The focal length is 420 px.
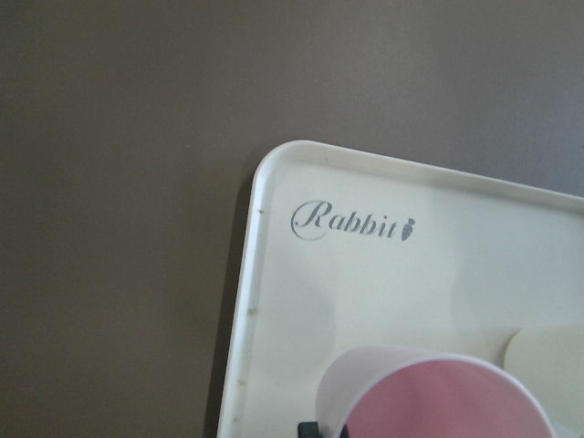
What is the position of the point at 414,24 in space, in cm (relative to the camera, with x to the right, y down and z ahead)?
(9.3, -15.0, 32.1)

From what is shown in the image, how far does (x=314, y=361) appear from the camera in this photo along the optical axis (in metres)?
0.268

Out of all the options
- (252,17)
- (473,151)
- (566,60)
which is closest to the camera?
(252,17)

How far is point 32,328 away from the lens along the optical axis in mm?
241

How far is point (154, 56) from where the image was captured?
0.904 feet

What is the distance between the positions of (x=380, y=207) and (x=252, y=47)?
140mm

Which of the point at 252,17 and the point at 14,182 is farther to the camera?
the point at 252,17

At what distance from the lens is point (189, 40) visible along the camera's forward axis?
28.2cm

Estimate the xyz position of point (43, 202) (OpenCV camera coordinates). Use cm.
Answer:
(-14.7, -1.1, 25.1)

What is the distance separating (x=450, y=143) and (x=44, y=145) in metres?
0.271

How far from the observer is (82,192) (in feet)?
0.841

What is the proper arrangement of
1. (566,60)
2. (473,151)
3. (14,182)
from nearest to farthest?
(14,182) < (473,151) < (566,60)

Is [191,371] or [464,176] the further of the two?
[464,176]

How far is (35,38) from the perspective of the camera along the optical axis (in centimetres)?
26.1

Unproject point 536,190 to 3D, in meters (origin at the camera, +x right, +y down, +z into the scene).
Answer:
(0.183, -0.023, 0.318)

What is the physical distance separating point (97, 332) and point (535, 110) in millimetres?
351

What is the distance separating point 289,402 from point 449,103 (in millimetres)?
239

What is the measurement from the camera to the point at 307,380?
0.266m

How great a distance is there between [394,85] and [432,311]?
16.3 cm

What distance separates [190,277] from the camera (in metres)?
0.263

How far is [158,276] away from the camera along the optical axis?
0.259m

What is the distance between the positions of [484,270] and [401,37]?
0.181m

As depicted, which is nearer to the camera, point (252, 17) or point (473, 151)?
point (252, 17)
